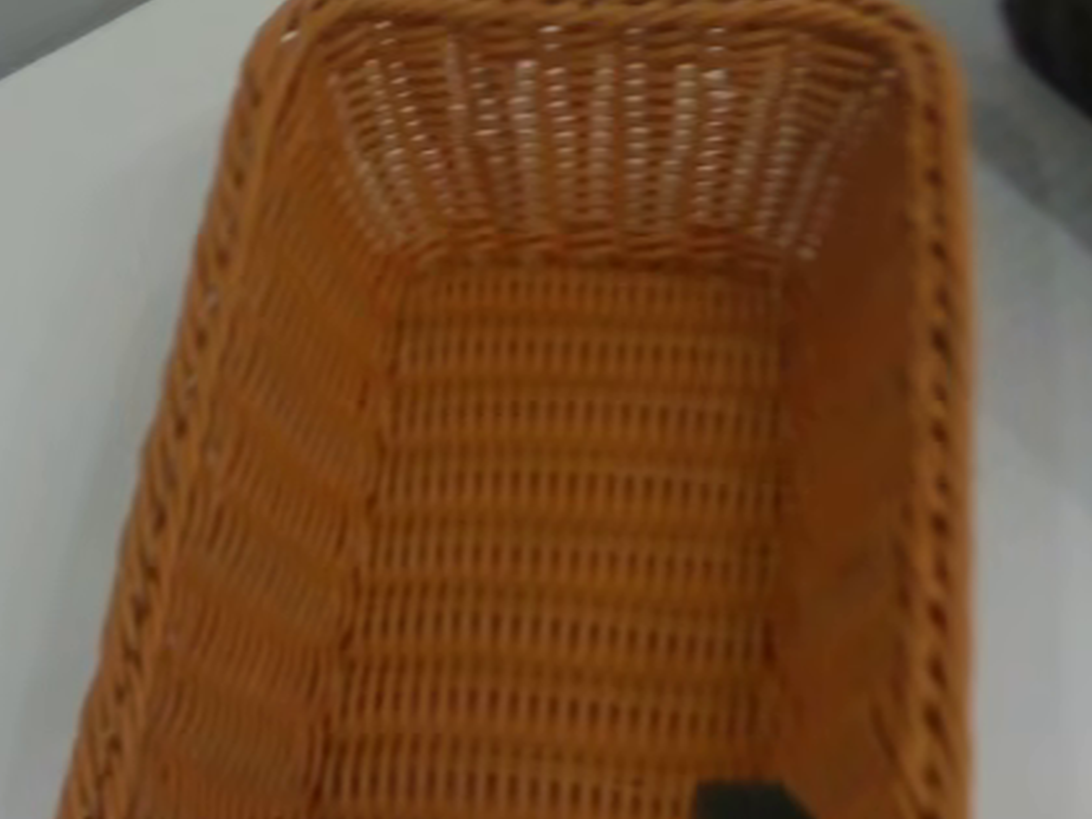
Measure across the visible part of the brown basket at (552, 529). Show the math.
Real span ≈ 20.4 cm
Edges: (125, 537), (969, 569)
Span in the image = √((969 − 125)² + (569 − 537)²) = 845 px
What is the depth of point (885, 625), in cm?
37.9
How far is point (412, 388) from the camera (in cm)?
50.3
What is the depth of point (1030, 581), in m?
0.467
